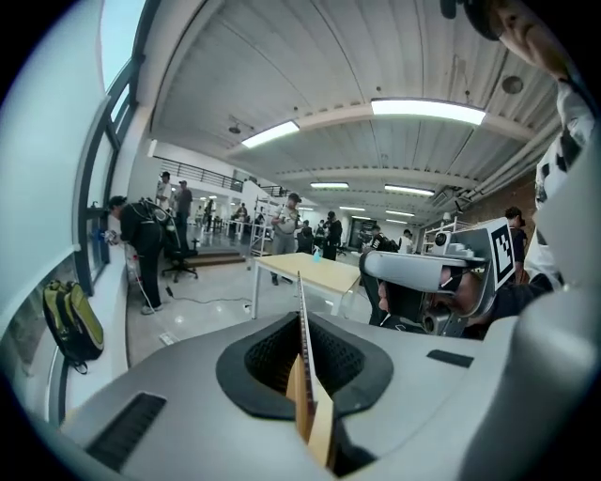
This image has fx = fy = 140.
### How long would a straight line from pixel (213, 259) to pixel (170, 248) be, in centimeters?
Best guess: 117.0 centimeters.

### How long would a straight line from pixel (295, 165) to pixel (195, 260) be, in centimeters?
Best guess: 343.5 centimeters.

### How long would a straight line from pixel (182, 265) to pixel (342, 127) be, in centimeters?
Best guess: 356.0 centimeters.

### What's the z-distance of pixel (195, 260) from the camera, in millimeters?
Approximately 2597 millimeters.

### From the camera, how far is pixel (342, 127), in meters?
Around 1.824 meters.

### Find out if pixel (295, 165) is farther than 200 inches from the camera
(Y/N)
N.

